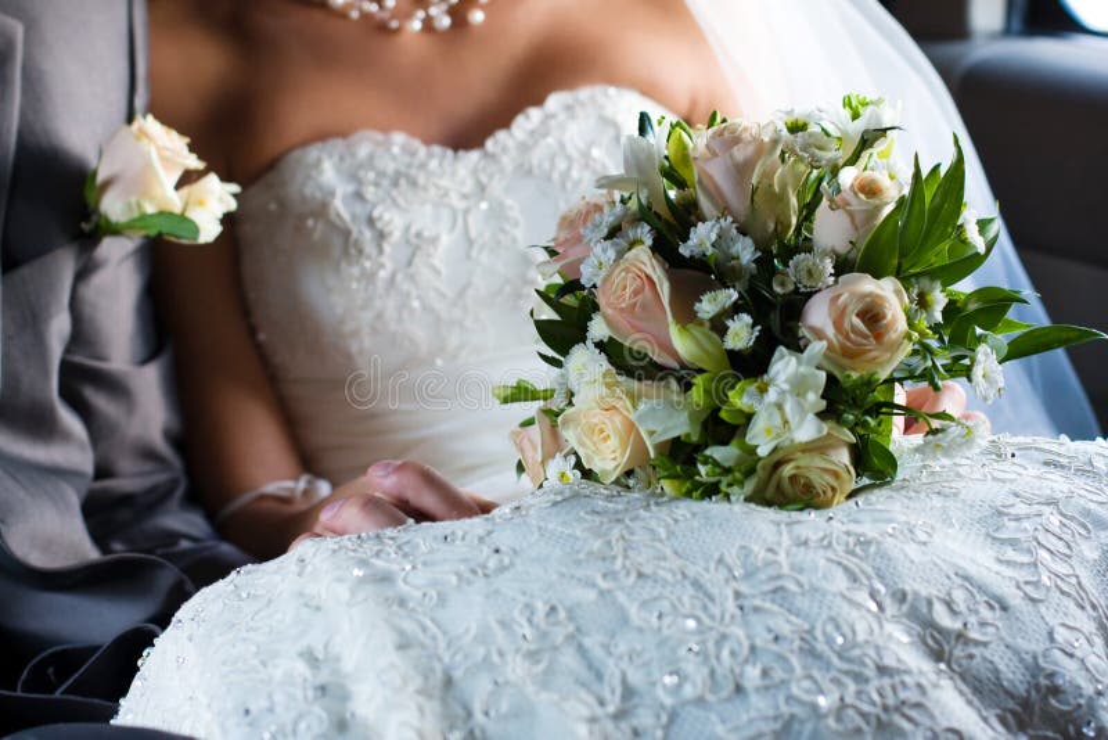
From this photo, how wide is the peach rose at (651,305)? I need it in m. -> 0.053 m
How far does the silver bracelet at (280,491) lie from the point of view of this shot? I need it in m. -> 1.075 m
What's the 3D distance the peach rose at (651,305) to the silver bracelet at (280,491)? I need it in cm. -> 37.3 cm
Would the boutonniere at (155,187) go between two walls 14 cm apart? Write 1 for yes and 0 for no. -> 1
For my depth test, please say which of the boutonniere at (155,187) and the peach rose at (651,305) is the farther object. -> The boutonniere
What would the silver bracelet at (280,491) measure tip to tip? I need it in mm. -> 68 mm
